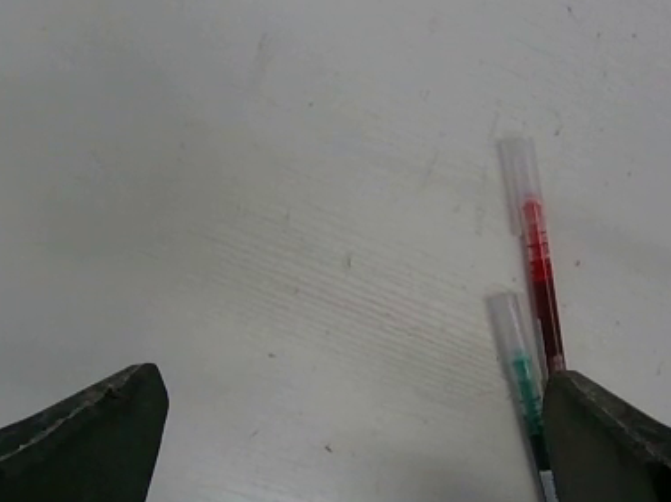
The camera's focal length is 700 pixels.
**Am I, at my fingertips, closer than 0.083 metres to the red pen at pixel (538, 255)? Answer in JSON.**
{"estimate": false}

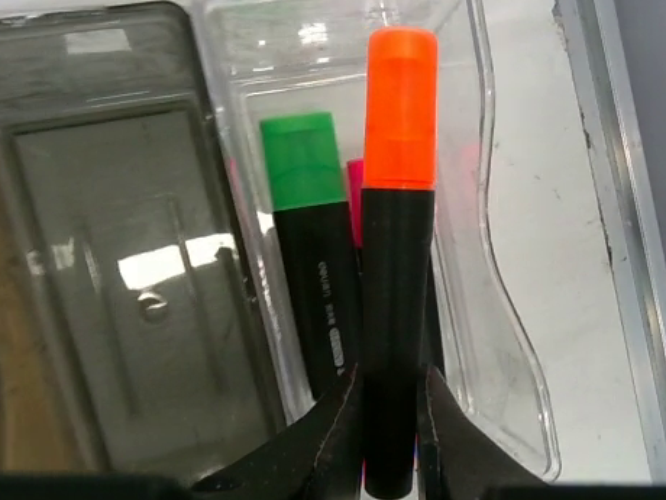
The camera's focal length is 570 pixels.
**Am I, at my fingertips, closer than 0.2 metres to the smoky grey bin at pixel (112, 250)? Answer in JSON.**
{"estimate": true}

